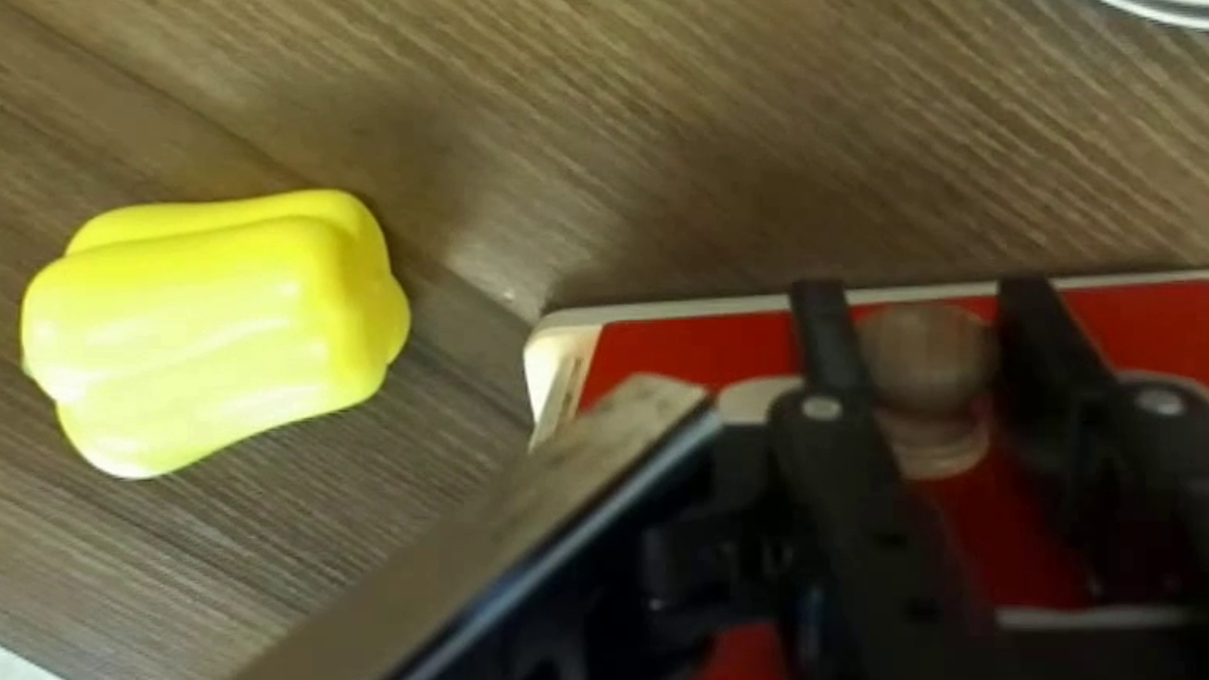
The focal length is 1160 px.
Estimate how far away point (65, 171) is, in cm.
23.6
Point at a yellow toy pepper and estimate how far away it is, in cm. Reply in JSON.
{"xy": [212, 316], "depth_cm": 20.1}
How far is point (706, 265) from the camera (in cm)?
23.4
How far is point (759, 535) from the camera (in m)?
0.12
